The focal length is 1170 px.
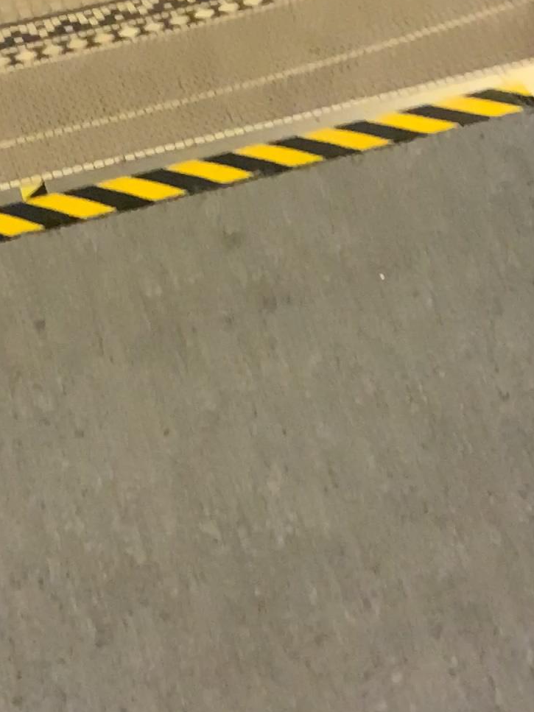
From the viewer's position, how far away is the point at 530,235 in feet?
6.85

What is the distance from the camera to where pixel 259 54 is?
8.62 feet

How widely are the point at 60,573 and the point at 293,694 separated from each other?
36 cm

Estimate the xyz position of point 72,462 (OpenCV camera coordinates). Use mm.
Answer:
(-293, 161, 1757)

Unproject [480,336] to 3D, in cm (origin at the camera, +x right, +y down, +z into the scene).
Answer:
(35, -3, 192)

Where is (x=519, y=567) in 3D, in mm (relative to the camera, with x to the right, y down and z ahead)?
(333, 279, 1588)

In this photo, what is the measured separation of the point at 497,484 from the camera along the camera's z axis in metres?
1.69

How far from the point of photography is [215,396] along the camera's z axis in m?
1.85

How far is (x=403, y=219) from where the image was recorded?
2.15 metres

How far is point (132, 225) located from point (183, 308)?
260 mm

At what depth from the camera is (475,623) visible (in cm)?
153

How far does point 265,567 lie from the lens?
160cm

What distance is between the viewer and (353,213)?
2169mm

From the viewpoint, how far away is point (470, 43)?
2.62 m
